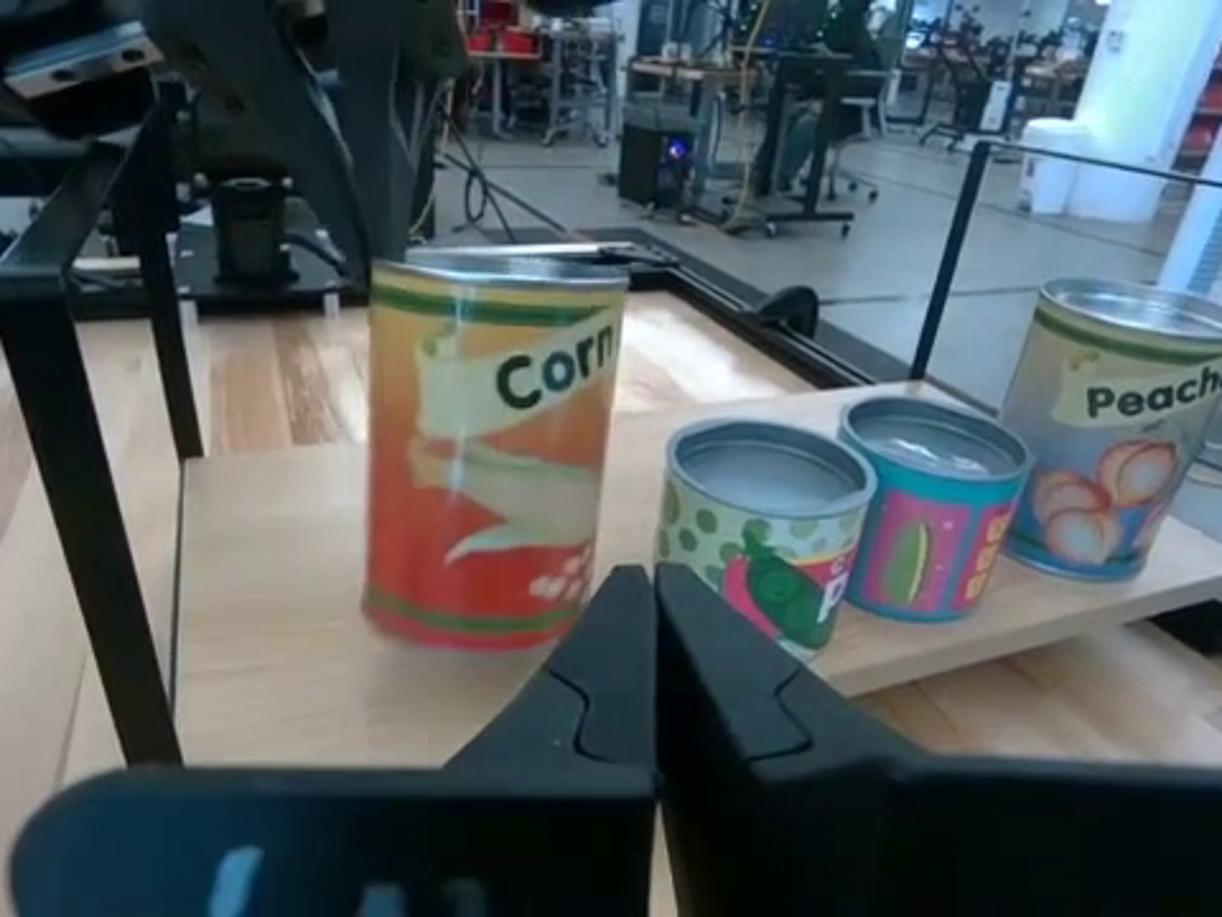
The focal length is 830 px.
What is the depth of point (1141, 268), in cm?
390.5
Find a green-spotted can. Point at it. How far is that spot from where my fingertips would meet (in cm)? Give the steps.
Where the fingertips would meet: at (644, 604), depth ≈ 10.9 cm
Green-spotted can: at (772, 510), depth ≈ 23.9 cm
Ahead = object depth - fingertip depth = 23.9 - 10.9 = 13.0 cm
Right of the fingertips ≈ 5.0 cm
Down from the fingertips ≈ -0.5 cm
Total distance = √(ahead² + right² + down²) = √(13.0² + 5.0² + (-0.5)²) = 13.9 cm
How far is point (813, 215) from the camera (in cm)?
414.5
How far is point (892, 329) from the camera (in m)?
3.166
